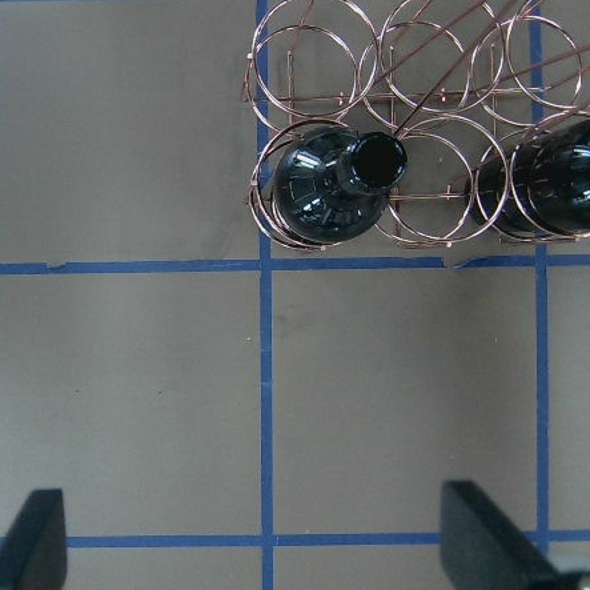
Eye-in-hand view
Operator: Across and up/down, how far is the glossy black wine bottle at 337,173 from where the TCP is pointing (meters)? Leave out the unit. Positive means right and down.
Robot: [0.054, -0.093]
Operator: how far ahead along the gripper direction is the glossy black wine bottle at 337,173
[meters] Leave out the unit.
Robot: 0.153
